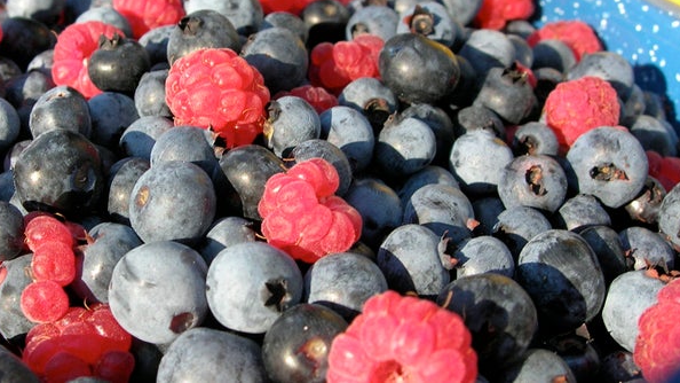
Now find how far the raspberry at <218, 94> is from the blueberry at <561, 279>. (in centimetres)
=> 5.2 cm
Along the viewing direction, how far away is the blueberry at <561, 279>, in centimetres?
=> 15.9 cm
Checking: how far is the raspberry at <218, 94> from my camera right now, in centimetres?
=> 17.1 cm
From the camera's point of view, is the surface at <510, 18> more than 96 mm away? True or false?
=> true
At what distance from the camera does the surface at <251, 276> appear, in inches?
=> 5.9 in
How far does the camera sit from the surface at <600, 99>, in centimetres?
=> 19.0 cm
